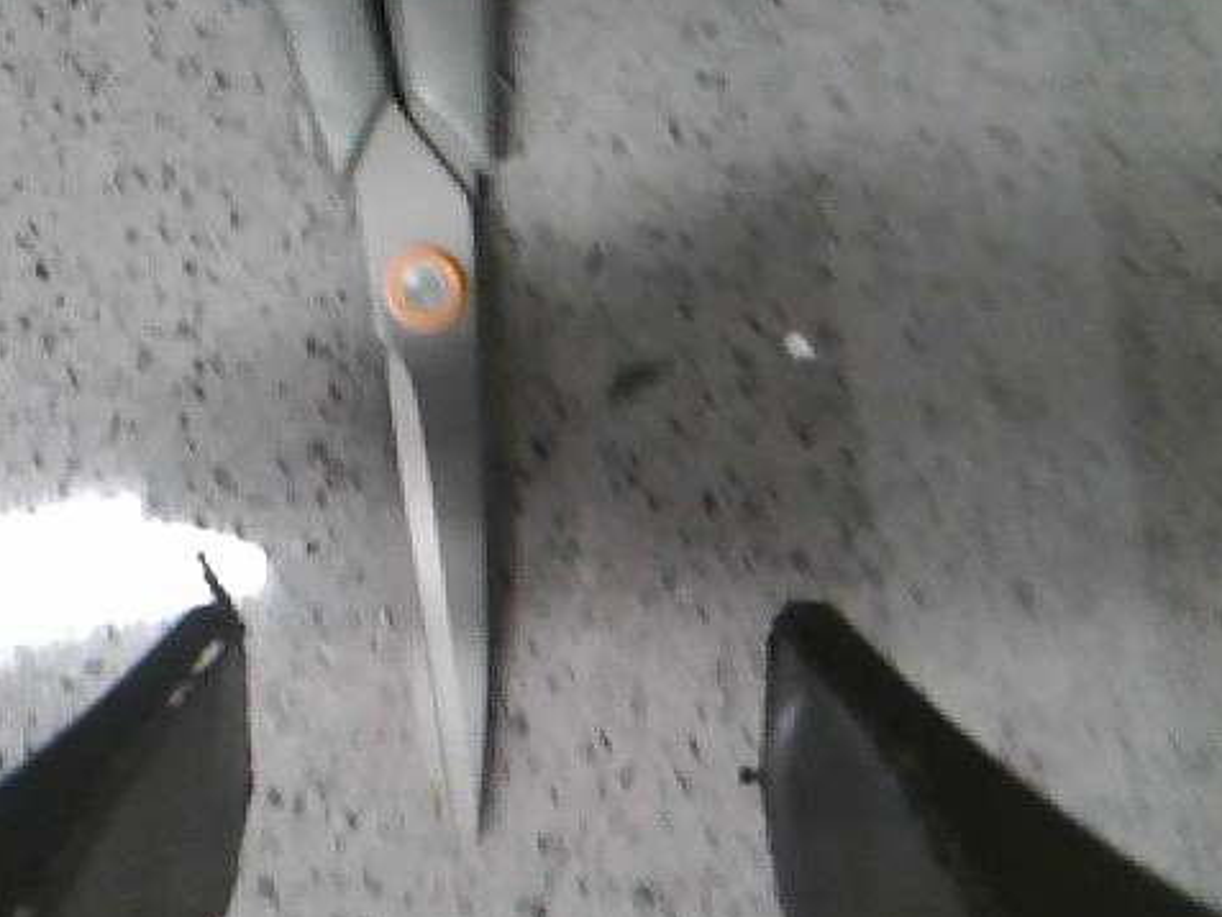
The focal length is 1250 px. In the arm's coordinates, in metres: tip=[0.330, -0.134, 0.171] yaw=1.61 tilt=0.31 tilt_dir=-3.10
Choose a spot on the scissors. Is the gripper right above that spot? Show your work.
Scissors: pixel (421, 149)
Going straight down, the gripper lands at: (522, 558)
Error right in the picture ≈ -0.012 m
Error up in the picture ≈ 0.057 m
Picture right, in the arm's axes = (cos(yaw), sin(yaw)) = (cos(1.61), sin(1.61)) = (-0.039, 0.999)
Picture up, in the arm's axes = (-sin(yaw), cos(yaw)) = (-0.999, -0.039)
Move = error right · picture right + error up · picture up = -0.012 · (-0.039, 0.999) + 0.057 · (-0.999, -0.039) = (-0.056, -0.014) m
Goal = tip + move = (0.330, -0.134) + (-0.056, -0.014) = (0.274, -0.148) m
Distance to move = √((-0.056)² + (-0.014)²) = 0.058 m
Lined up (within 0.02 m)? 0.058 ≥ 0.02, so no
